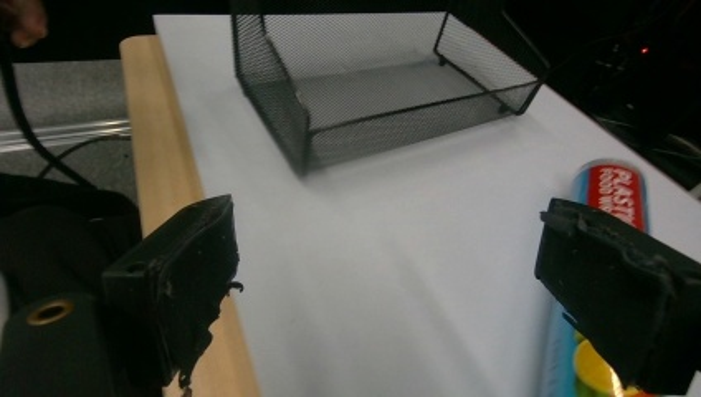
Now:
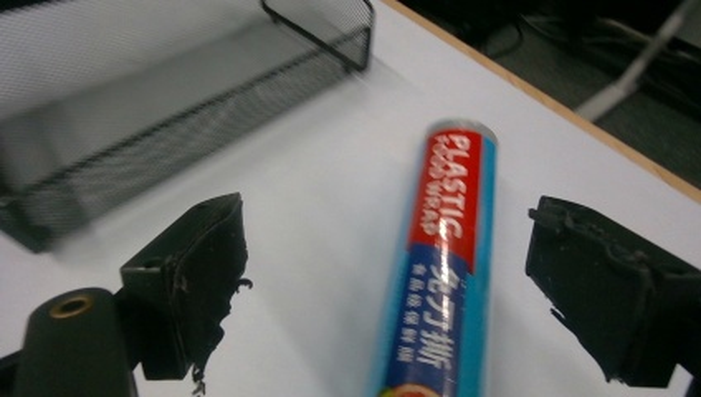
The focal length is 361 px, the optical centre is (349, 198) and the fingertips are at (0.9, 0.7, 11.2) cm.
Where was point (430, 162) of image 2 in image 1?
[597, 185]
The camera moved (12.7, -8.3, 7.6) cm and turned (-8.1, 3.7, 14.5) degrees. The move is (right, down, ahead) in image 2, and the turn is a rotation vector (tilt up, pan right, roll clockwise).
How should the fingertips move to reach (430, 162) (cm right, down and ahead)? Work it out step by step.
Same point in image 1: (597, 185)
Lens distortion: small
Corrected for the turn = (597, 185) rotated by (8.1, -3.7, -14.5) degrees = (553, 77)
Shift in x = 553 − 430 = 123 px
Pixels from centre = 553 − 349 = 204 px
Depth = (focal length × move right − pixels from centre × move ahead) / shift = (361 × 12.7 − 204 × 7.6) / 123 = (4584.7 − 1550.4) / 123 = 3034.3 / 123 = 24.7 cm
Right of the camera = (x − centre x) × depth / focal length = (430 − 349) × 24.7 / 361 = 5.5 cm
Down from the camera = (y − centre y) × depth / focal length = (162 − 198) × 24.7 / 361 = -2.5 cm
Offset = (right, down, depth) − fingertips = (5.5, -2.5, 24.7) − (0.9, 0.7, 11.2) = (4.6, -3.2, 13.5) cm
Would closing now pinch that exact spot? no
